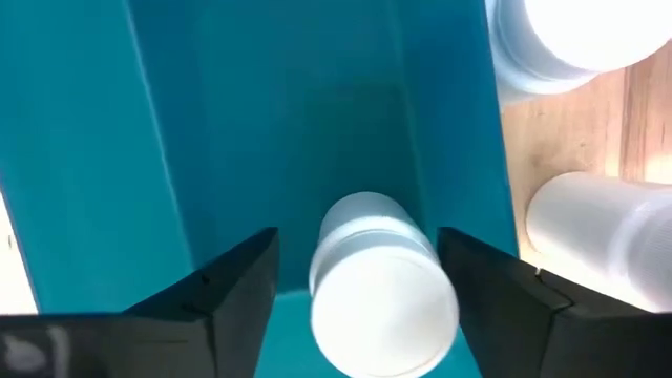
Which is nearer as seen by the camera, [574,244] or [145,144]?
[574,244]

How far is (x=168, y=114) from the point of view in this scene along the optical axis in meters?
0.148

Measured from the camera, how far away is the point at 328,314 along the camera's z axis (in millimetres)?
82

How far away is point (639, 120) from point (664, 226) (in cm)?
7.7

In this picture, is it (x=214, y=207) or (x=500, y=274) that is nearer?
(x=500, y=274)

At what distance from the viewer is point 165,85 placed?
0.480 ft

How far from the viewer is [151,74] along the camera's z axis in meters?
0.146

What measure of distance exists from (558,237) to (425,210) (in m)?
0.051

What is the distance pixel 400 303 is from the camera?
0.265ft

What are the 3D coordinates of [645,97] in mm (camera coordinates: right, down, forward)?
(129, -38, 141)

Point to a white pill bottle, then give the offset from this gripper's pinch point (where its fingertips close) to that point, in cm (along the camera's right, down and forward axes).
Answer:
(379, 284), offset (0.0, 0.4, -2.9)

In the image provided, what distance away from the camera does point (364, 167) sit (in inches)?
5.81

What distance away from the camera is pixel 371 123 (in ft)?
0.476

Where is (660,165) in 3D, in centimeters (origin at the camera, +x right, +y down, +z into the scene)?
(13.9, -1.0, 14.4)

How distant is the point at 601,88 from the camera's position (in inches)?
5.56

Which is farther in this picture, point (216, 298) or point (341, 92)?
point (341, 92)

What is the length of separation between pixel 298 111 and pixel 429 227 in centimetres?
7.5

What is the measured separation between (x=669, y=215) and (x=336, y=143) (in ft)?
0.355
